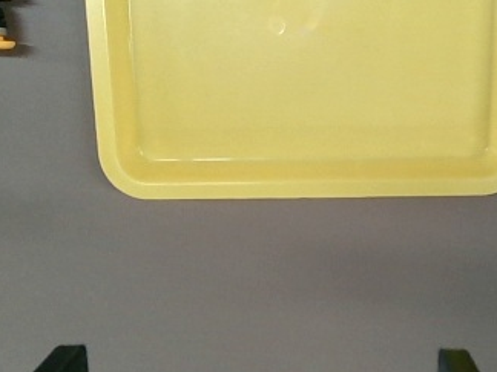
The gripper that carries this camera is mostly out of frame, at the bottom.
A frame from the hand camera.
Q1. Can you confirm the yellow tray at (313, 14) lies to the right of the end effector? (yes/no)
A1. Yes

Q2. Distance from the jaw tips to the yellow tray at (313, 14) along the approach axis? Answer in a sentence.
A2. Counting only the direction the gripper points, the yellow tray at (313, 14) is ahead of the jaw tips by 32 cm.

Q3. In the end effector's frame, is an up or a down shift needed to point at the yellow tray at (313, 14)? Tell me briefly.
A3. Go up.

